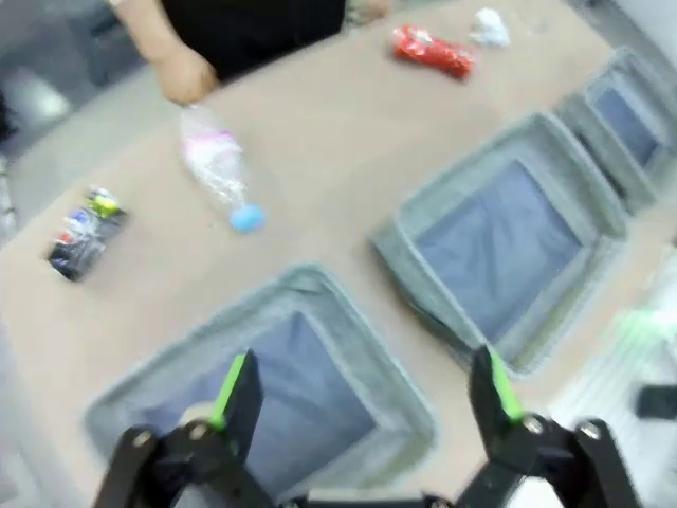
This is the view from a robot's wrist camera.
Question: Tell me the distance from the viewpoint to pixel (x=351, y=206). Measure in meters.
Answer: Around 0.444 m.

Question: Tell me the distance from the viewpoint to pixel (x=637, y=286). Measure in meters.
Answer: Around 0.466 m.

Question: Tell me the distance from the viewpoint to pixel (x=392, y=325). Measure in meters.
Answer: Around 0.415 m.

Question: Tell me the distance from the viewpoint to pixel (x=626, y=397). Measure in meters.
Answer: Around 0.577 m.

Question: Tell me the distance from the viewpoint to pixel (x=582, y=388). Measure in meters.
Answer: Around 0.568 m.

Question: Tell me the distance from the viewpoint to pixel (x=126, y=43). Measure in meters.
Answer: Around 1.429 m.

